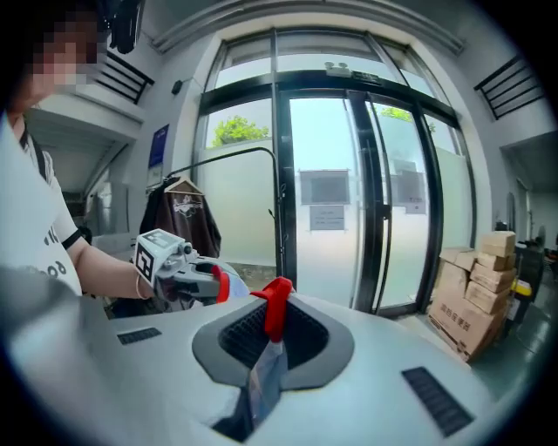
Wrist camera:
I need to know: is pixel (364,267) over 70 cm from the camera?
yes
Estimate how far from the lens pixel (361,131) is. (Unit: cm) A rough figure will do. Digits only.
93
Can you tell if pixel (191,143) is more than 200 cm away from the camera?
no
